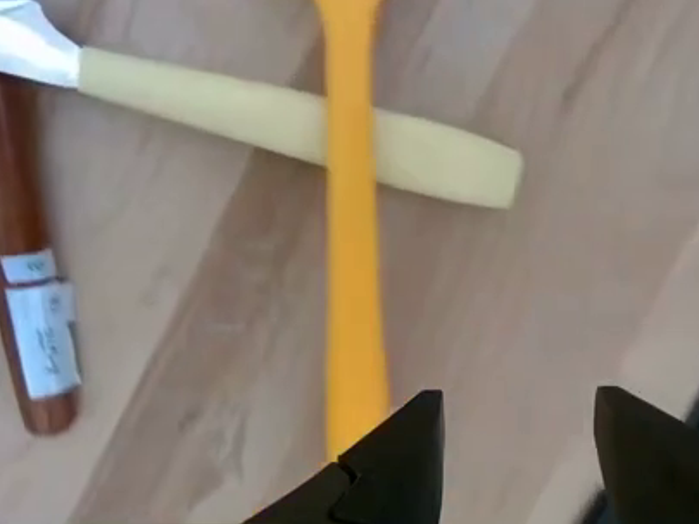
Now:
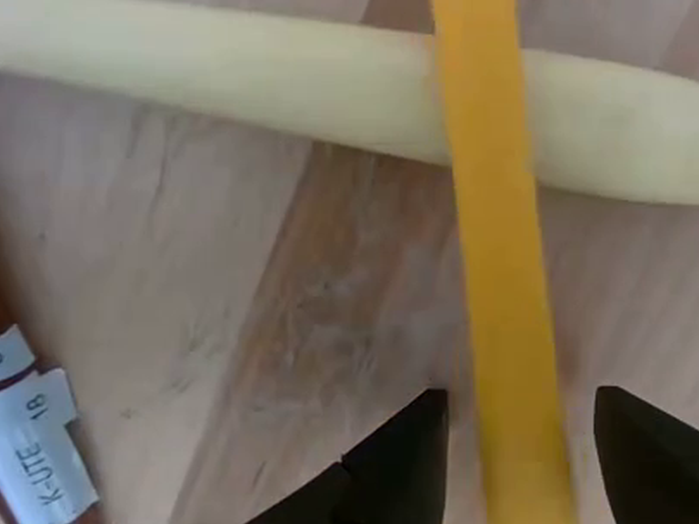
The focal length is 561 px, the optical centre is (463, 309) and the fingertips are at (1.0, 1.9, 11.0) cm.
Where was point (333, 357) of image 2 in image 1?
[256, 294]
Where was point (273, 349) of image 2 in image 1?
[215, 285]
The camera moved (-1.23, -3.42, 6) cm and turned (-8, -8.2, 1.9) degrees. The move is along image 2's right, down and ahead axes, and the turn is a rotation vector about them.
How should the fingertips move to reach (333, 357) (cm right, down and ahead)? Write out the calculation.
Same point in image 1: (256, 294)
Lens distortion: small
Without the rotation = (256, 294) rotated by (8, 8.2, -1.9) degrees = (340, 222)
Disparity in y = 222 - 357 = -135 px
Pixels from centre = 222 - 309 = -87 px
Depth = (focal length · move down - pixels from centre · move ahead) / disparity = (561 · (-3.42) - (-87) · 6) / (-135) = (-1918.62 - (-522)) / (-135) = -1396.62 / (-135) = 10.3 cm
Right of the camera = (x - centre x) · depth / focal length = (333 - 463) · 10.3 / 561 = -2.4 cm
Down from the camera = (y - centre y) · depth / focal length = (357 - 309) · 10.3 / 561 = 0.9 cm
From the fingertips = (right, down, depth) - fingertips = (-2.4, 0.9, 10.3) - (1.0, 1.9, 11.0) = (-3.4, -1.0, -0.7) cm
Between the fingers? maybe
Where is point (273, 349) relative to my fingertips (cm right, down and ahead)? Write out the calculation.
Same point in image 1: (215, 285)
Lens distortion: small
Without the rotation = (215, 285) rotated by (8, 8.2, -1.9) degrees = (301, 215)
Disparity in y = 215 - 349 = -134 px
Pixels from centre = 215 - 309 = -94 px
Depth = (focal length · move down - pixels from centre · move ahead) / disparity = (561 · (-3.42) - (-94) · 6) / (-134) = (-1918.62 - (-564)) / (-134) = -1354.62 / (-134) = 10.1 cm
Right of the camera = (x - centre x) · depth / focal length = (273 - 463) · 10.1 / 561 = -3.4 cm
Down from the camera = (y - centre y) · depth / focal length = (349 - 309) · 10.1 / 561 = 0.7 cm
From the fingertips = (right, down, depth) - fingertips = (-3.4, 0.7, 10.1) - (1.0, 1.9, 11.0) = (-4.4, -1.2, -0.9) cm
Between the fingers? maybe
